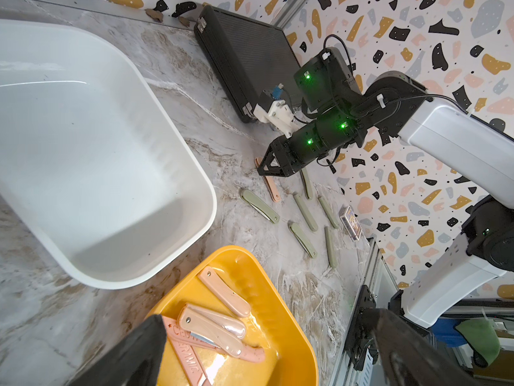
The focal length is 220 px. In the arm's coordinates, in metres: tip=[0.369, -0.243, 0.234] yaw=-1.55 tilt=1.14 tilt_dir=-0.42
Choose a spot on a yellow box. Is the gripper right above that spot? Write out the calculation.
Yellow box: at (288, 366)
Going straight down, the gripper lands at: (136, 326)
Offset right in the image: about 0.219 m
Offset up in the image: about -0.050 m
Image right, in the arm's axes = (cos(yaw), sin(yaw)) = (cos(-1.55), sin(-1.55)) = (0.021, -1.000)
Image up, in the arm's axes = (-sin(yaw), cos(yaw)) = (1.000, 0.021)
Move = offset right * image right + offset up * image up = 0.219 * (0.021, -1.000) + (-0.050) * (1.000, 0.021) = (-0.045, -0.220) m
Target = tip + move = (0.369, -0.243) + (-0.045, -0.220) = (0.324, -0.463) m
Distance to move = sqrt((-0.045)^2 + (-0.220)^2) = 0.225 m
Lined up (within 0.02 m)? 0.225 >= 0.02, so no
